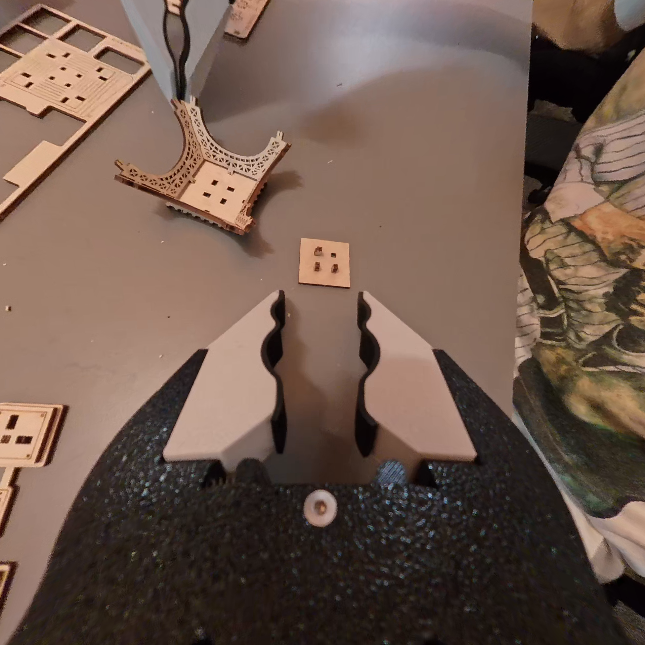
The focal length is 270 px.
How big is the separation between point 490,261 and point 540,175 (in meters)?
0.214

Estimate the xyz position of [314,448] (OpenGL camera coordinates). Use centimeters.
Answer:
(-0.4, -6.5, -14.0)

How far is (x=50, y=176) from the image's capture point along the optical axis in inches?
6.28

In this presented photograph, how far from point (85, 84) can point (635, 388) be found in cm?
40.7

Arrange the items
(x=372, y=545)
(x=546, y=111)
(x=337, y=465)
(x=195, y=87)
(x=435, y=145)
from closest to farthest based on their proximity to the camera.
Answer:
1. (x=372, y=545)
2. (x=337, y=465)
3. (x=195, y=87)
4. (x=435, y=145)
5. (x=546, y=111)

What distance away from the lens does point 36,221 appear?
0.491ft

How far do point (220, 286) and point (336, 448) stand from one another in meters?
0.110

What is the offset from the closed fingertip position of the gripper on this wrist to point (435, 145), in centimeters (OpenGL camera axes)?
(9.6, 13.5, -7.6)

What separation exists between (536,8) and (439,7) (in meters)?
0.125

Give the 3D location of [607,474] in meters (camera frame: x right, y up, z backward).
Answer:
(0.193, -0.103, -0.184)

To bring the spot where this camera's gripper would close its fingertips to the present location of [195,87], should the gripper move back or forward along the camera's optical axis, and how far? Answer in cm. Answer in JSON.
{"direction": "forward", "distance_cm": 2.1}

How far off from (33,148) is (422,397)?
0.253 metres

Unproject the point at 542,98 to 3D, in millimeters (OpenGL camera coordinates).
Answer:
(409, 415, -502)

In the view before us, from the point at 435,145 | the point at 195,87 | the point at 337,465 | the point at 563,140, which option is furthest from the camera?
the point at 563,140

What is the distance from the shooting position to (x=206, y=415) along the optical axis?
0.072 m

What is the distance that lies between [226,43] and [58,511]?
0.328 metres

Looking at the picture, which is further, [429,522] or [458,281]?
[458,281]

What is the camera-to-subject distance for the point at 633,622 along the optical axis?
1.135 ft

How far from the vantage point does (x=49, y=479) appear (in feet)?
0.383

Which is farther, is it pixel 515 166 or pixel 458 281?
pixel 515 166

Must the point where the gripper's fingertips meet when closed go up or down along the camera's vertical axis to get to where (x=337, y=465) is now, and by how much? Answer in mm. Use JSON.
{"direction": "down", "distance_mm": 88}

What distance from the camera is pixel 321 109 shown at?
0.218m

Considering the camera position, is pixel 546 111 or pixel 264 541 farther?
pixel 546 111

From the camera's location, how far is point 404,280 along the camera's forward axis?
18.2cm

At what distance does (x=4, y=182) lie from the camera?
0.501 ft

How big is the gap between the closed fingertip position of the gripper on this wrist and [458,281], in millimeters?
103

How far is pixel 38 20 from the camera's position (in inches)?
7.61
